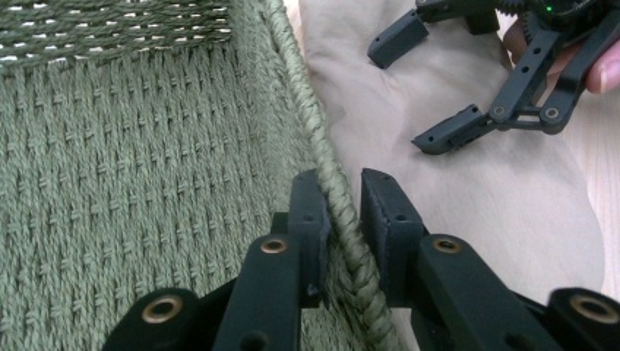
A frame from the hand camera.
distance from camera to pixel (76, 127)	20.3 cm
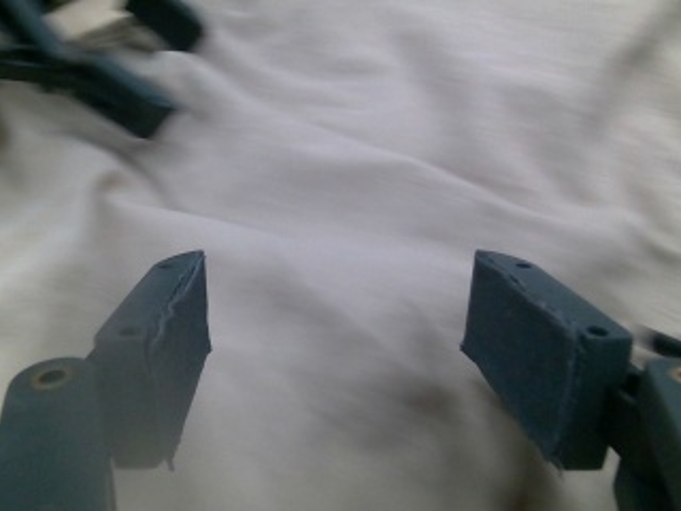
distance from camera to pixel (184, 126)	21.0 cm
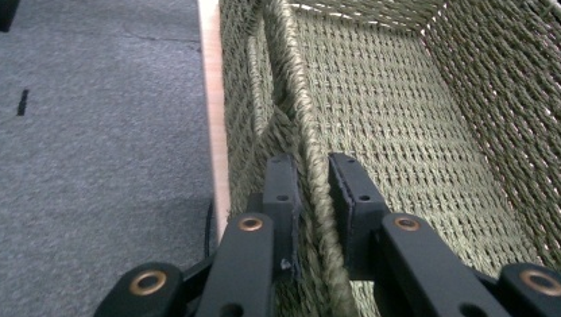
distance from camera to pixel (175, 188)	85.5 cm
